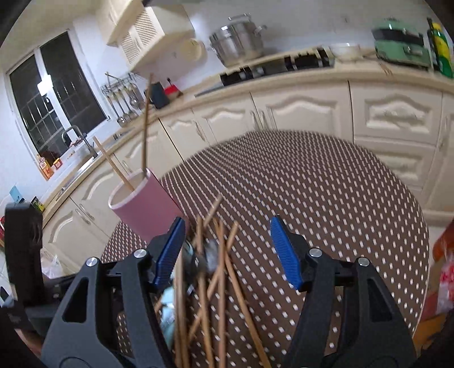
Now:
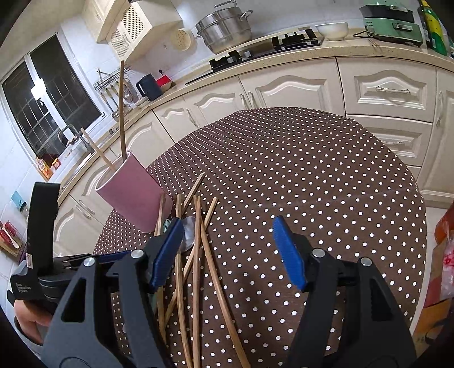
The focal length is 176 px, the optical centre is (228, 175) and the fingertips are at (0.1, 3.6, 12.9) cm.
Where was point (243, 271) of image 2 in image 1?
[269, 295]
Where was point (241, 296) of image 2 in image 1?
[267, 317]
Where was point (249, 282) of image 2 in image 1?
[274, 305]
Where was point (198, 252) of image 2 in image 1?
[222, 275]
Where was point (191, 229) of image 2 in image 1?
[214, 254]
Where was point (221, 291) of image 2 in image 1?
[248, 314]
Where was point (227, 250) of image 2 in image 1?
[252, 276]
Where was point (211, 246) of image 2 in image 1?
[236, 272]
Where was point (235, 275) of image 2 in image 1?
[262, 300]
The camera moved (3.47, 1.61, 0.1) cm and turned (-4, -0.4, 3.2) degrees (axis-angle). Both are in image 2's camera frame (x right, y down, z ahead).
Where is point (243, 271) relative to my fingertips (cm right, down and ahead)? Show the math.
Match in image 1: (269, 295)
Lens distortion: too large to triangulate
Depth ≈ 15.2 cm
Right of the camera ≈ 1.5 cm
Down from the camera ≈ 9.3 cm
From the fingertips = (right, down, depth) − fingertips = (1.5, 9.3, 15.2) − (0.1, 3.6, 12.9) = (1.4, 5.7, 2.3) cm
Would closing now pinch that exact spot? no
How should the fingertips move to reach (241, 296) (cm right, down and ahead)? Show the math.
Match in image 1: (267, 317)
Lens distortion: too large to triangulate
Depth ≈ 13.3 cm
Right of the camera ≈ 1.2 cm
Down from the camera ≈ 11.1 cm
From the fingertips = (right, down, depth) − fingertips = (1.2, 11.1, 13.3) − (0.1, 3.6, 12.9) = (1.1, 7.5, 0.4) cm
Would closing now pinch that exact spot? no
